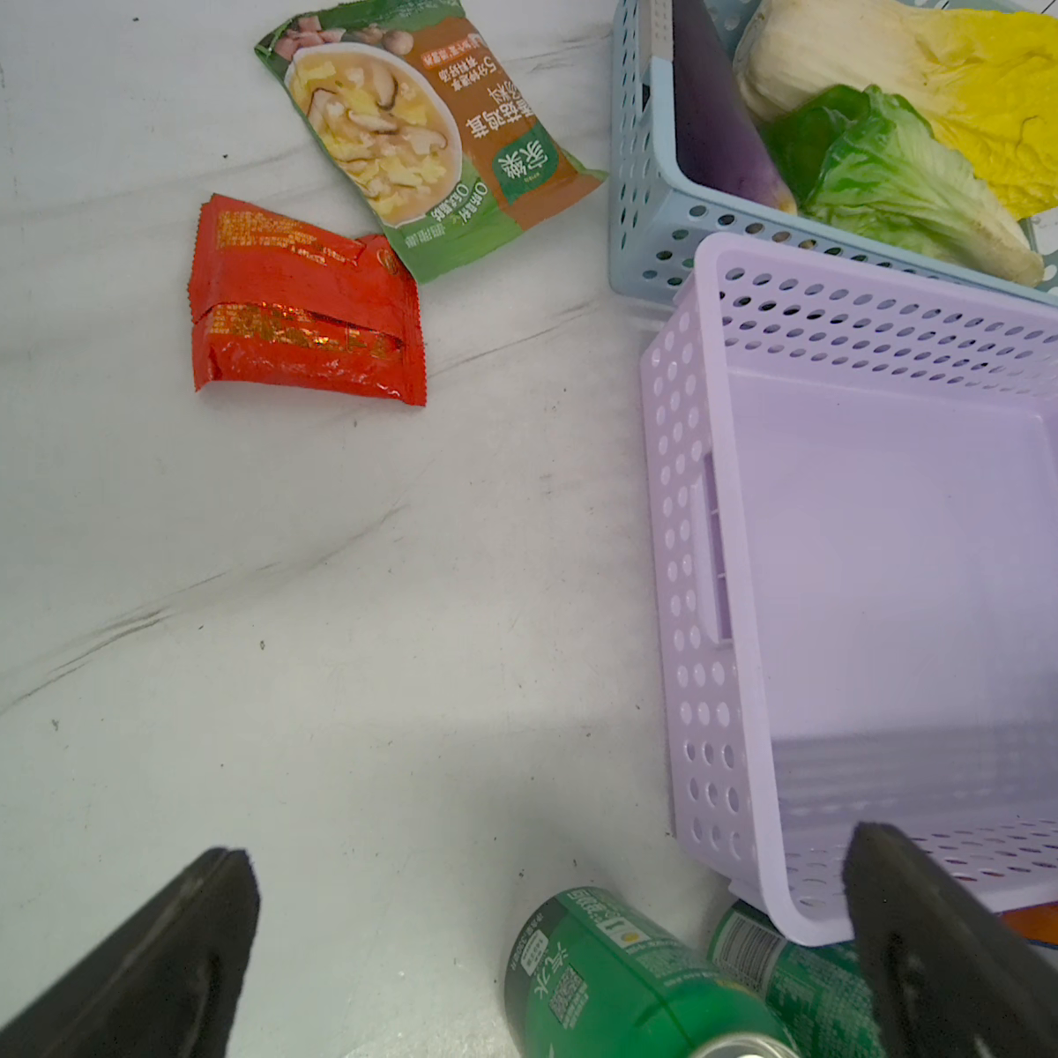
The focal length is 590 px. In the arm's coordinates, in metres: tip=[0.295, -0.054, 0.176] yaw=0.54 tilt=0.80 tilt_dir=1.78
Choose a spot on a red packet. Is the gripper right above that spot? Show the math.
Red packet: pixel (301, 299)
Where the gripper would land: (385, 772)
Error right in the picture ≈ -0.048 m
Error up in the picture ≈ 0.180 m
Picture right, in the arm's axes = (cos(yaw), sin(yaw)) = (cos(0.54), sin(0.54)) = (0.858, 0.514)
Picture up, in the arm's axes = (-sin(yaw), cos(yaw)) = (-0.514, 0.858)
Move = error right × picture right + error up × picture up = -0.048 × (0.858, 0.514) + 0.180 × (-0.514, 0.858) = (-0.134, 0.130) m
Goal = tip + move = (0.295, -0.054) + (-0.134, 0.130) = (0.161, 0.076) m
Distance to move = √((-0.134)² + 0.130²) = 0.187 m
Lined up (within 0.02 m)? 0.187 ≥ 0.02, so no
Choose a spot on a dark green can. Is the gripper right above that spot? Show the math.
Dark green can: pixel (613, 989)
Where the gripper would land: (385, 772)
Error right in the picture ≈ 0.061 m
Error up in the picture ≈ -0.053 m
Picture right, in the arm's axes = (cos(yaw), sin(yaw)) = (cos(0.54), sin(0.54)) = (0.858, 0.514)
Picture up, in the arm's axes = (-sin(yaw), cos(yaw)) = (-0.514, 0.858)
Move = error right × picture right + error up × picture up = 0.061 × (0.858, 0.514) + (-0.053) × (-0.514, 0.858) = (0.080, -0.014) m
Goal = tip + move = (0.295, -0.054) + (0.080, -0.014) = (0.375, -0.068) m
Distance to move = √(0.080² + (-0.014)²) = 0.081 m
Lined up (within 0.02 m)? 0.081 ≥ 0.02, so no
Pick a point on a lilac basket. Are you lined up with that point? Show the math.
Lilac basket: pixel (972, 633)
Where the gripper would land: (385, 772)
Error right in the picture ≈ 0.339 m
Error up in the picture ≈ 0.063 m
Picture right, in the arm's axes = (cos(yaw), sin(yaw)) = (cos(0.54), sin(0.54)) = (0.858, 0.514)
Picture up, in the arm's axes = (-sin(yaw), cos(yaw)) = (-0.514, 0.858)
Move = error right × picture right + error up × picture up = 0.339 × (0.858, 0.514) + 0.063 × (-0.514, 0.858) = (0.258, 0.228) m
Goal = tip + move = (0.295, -0.054) + (0.258, 0.228) = (0.553, 0.174) m
Distance to move = √(0.258² + 0.228²) = 0.344 m
Lined up (within 0.02 m)? 0.344 ≥ 0.02, so no
